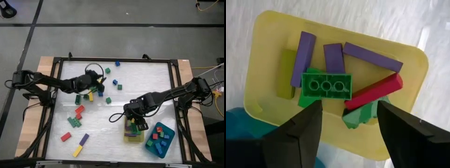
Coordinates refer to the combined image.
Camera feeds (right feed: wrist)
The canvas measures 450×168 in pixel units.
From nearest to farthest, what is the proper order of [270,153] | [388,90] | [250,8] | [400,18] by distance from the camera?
[270,153] < [388,90] < [400,18] < [250,8]

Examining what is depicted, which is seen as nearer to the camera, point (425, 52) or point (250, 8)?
point (425, 52)

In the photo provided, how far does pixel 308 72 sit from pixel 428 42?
16.6cm

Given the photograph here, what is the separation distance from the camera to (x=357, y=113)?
201mm

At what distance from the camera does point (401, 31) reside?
20.8 centimetres

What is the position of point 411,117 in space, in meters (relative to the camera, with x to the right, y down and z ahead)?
(0.038, 0.017, 0.080)

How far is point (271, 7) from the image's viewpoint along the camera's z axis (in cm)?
23.1

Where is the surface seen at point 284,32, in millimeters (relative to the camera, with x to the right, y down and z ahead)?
(-79, -77, 223)

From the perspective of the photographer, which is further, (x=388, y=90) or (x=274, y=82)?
(x=274, y=82)

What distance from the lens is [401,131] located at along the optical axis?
2.95 inches

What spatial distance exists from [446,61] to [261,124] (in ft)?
0.878

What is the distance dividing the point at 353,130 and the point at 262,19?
0.596ft

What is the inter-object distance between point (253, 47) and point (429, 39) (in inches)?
8.81

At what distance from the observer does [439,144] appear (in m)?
0.052

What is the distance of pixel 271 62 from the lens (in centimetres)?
22.6

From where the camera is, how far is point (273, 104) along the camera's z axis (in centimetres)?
22.5

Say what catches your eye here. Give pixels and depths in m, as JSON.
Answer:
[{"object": "yellow tray", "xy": [269, 55], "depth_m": 0.215}]

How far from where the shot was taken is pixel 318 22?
0.224 metres
